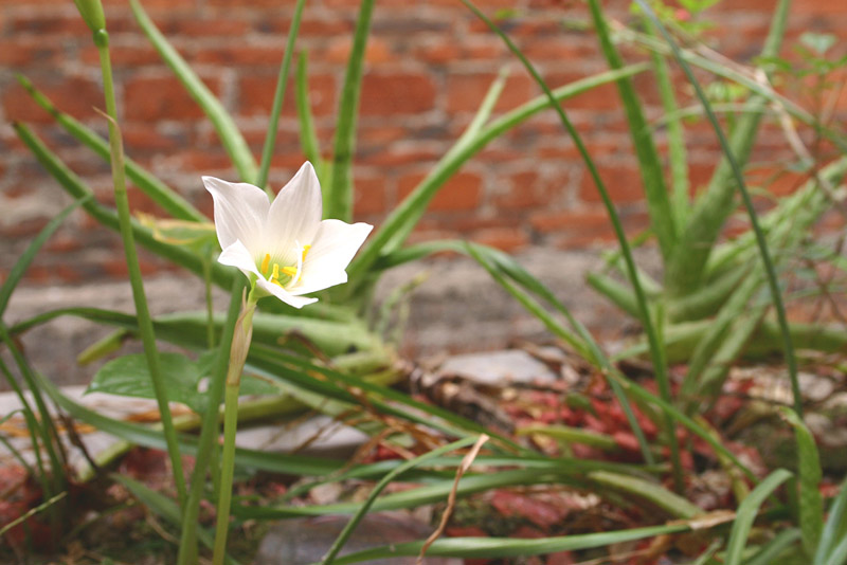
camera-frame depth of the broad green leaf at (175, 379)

The camera is 47.2 centimeters from the broad green leaf at (175, 379).

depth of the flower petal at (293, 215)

The camera is 38.7 centimeters from the flower petal at (293, 215).

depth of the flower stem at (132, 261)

The camera is 43.2 centimeters from the flower stem at (132, 261).

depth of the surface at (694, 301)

The camera is 81.6 centimeters from the surface at (694, 301).

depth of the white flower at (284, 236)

The camera is 39.0 centimeters from the white flower at (284, 236).

